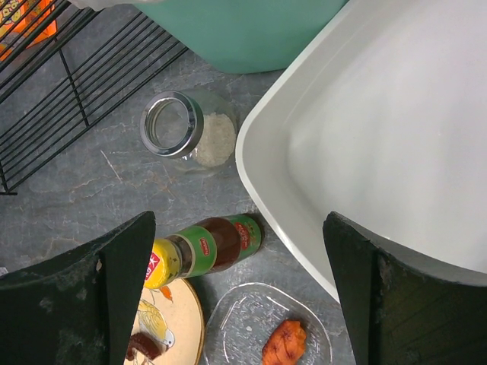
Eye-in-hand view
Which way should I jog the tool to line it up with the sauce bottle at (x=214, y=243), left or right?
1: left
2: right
1
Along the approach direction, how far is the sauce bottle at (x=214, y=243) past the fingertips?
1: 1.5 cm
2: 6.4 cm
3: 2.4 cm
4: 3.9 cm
4
